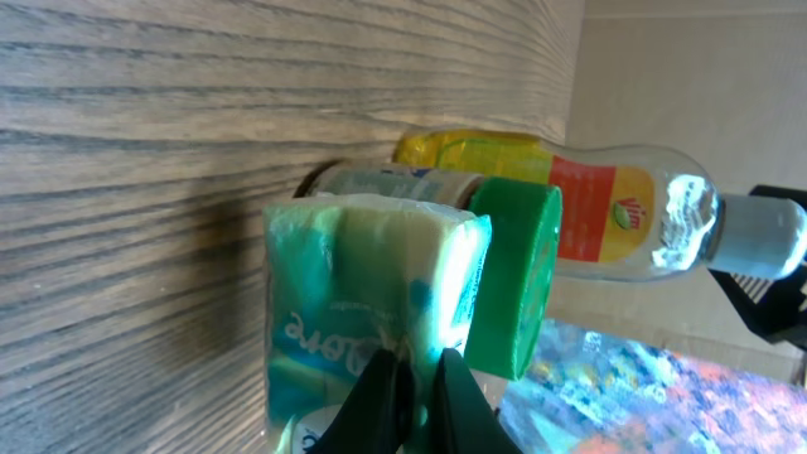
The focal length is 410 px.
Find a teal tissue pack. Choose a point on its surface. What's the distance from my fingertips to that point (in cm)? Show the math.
Where the fingertips would meet: pixel (400, 372), depth ≈ 9.5 cm
Teal tissue pack: pixel (376, 257), depth ≈ 9.0 cm
Forward = object depth - fingertip depth = 9.0 - 9.5 = -0.5 cm
Right of the fingertips ≈ -0.5 cm
Down from the fingertips ≈ -2.7 cm
Straight-line distance = √(forward² + right² + down²) = √((-0.5)² + (-0.5)² + (-2.7)²) = 2.8 cm
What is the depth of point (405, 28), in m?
0.195
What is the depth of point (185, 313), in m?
0.115
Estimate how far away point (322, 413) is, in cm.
10.0
